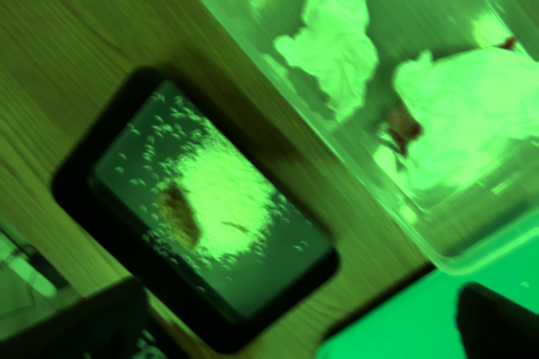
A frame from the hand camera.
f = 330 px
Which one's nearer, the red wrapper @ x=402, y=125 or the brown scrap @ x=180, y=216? red wrapper
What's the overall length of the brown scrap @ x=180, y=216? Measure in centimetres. 7.2
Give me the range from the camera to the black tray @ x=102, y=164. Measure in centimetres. 35.9
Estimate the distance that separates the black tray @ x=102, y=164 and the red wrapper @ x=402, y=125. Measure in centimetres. 32.1
